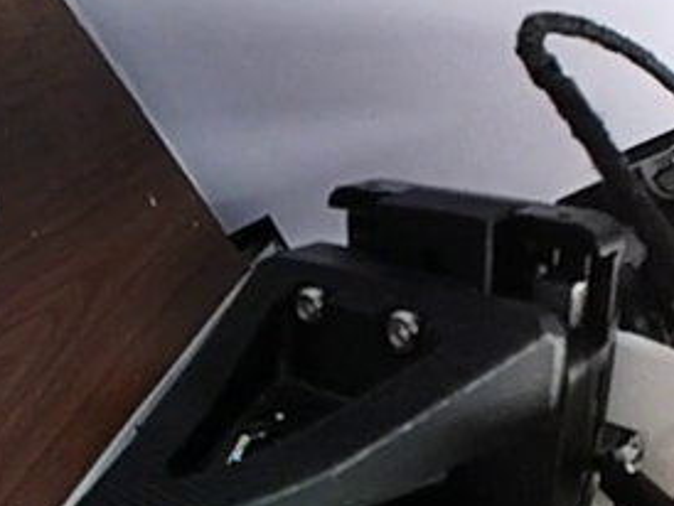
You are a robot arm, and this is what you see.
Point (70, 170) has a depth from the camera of 24 in.
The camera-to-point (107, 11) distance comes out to 30 in.
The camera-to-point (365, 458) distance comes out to 5 in.
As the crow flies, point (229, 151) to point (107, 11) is 7 in.
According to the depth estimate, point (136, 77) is 31 in from the camera.
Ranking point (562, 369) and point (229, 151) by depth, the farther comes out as point (229, 151).
